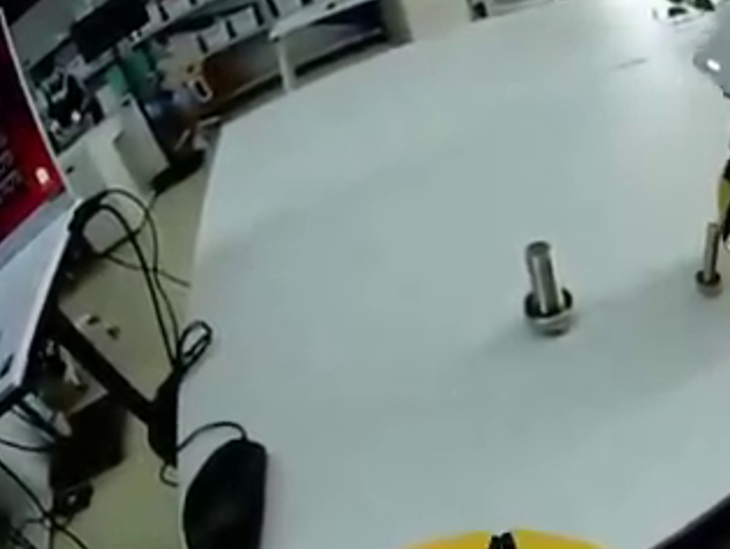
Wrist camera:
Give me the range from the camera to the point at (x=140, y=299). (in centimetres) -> 257.6 cm
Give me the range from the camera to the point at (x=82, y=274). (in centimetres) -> 342.2 cm
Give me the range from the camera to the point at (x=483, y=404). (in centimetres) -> 30.7 cm
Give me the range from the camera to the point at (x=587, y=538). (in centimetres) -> 21.2 cm
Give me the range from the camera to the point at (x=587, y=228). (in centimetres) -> 39.1 cm
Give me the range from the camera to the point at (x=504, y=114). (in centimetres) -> 62.6 cm
